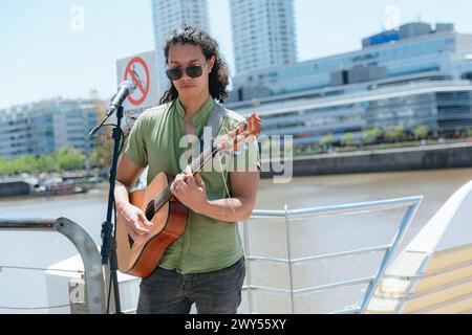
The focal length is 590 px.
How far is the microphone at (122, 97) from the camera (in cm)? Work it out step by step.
Opposite edges: (132, 82), (105, 114)
Actual size across the line of sight ≈ 14.6 cm
Apparent size = √((132 − 105)² + (114 − 82)²) = 42 px
Distance from the camera = focal length × actual size / apparent size = 590 × 14.6 / 42 = 205.1 cm
